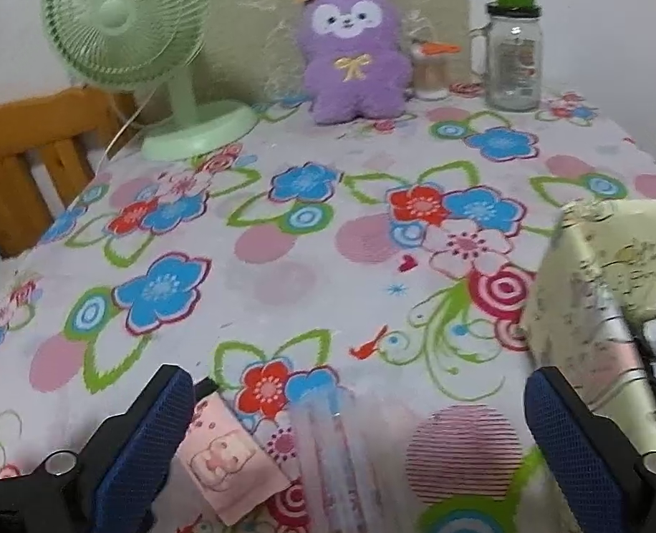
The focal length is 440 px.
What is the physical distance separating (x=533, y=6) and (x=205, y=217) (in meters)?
0.46

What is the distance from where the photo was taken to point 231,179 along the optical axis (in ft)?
1.53

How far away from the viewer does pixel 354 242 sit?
0.35 m

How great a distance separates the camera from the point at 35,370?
28.5 cm

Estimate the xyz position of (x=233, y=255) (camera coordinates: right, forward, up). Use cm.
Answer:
(-7.7, 35.7, 0.8)

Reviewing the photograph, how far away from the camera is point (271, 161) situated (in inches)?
19.16

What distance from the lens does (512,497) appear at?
175 millimetres

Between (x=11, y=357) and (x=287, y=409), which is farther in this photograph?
(x=11, y=357)

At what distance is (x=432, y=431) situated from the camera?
0.21 metres

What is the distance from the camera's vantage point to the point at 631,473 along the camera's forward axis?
63 mm

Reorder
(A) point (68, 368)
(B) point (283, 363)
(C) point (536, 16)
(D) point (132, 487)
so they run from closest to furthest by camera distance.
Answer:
1. (D) point (132, 487)
2. (B) point (283, 363)
3. (A) point (68, 368)
4. (C) point (536, 16)

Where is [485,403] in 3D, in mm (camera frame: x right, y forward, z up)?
(83, 219, -75)

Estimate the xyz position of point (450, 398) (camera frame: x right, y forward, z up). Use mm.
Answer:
(65, 226, -72)

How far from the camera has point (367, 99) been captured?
52.3 cm

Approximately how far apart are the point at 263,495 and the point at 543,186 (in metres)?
0.34

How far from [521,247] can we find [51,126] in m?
0.78

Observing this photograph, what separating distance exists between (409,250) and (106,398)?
0.795 feet

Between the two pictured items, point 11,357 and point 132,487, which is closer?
point 132,487

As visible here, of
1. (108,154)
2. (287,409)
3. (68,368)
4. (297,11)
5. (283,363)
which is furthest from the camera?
(108,154)

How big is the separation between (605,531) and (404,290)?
23.8 cm

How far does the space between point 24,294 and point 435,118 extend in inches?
20.16

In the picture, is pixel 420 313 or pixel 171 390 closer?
pixel 171 390

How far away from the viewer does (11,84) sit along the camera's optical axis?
2.091 feet
